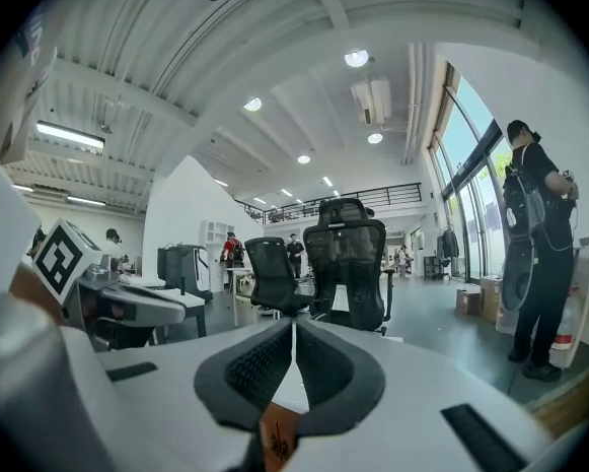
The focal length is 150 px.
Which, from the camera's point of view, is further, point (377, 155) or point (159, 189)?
point (377, 155)

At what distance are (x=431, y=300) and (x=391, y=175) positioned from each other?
499.7cm

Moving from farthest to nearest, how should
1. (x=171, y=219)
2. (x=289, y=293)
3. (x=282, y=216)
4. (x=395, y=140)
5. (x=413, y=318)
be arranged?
(x=282, y=216) > (x=395, y=140) > (x=171, y=219) > (x=413, y=318) > (x=289, y=293)

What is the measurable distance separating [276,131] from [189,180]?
407.2cm

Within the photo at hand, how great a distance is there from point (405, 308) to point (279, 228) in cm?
557.2

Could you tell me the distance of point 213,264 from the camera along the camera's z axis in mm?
3831

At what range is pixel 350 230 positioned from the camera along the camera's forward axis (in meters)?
0.868

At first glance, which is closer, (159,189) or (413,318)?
(413,318)

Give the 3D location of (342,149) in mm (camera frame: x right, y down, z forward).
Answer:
(2045, -3741, 6028)

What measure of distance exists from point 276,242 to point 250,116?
591.1 centimetres

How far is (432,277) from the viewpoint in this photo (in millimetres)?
3959

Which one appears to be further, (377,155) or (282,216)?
(282,216)

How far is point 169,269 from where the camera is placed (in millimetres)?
2231

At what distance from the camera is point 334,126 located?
5.141m

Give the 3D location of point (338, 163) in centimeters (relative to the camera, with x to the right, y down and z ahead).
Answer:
(187.3, -312.4, 619.4)

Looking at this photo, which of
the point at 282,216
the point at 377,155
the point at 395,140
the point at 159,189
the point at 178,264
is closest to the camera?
the point at 178,264

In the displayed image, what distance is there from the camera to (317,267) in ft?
3.359

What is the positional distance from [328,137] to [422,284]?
20.379ft

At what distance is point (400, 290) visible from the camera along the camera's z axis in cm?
310.5

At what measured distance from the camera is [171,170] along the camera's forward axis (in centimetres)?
220.4

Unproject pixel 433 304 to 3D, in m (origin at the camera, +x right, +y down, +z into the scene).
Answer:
(2.339, 1.119, 1.905)

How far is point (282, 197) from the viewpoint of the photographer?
7504 millimetres

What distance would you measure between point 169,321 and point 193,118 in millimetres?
2369
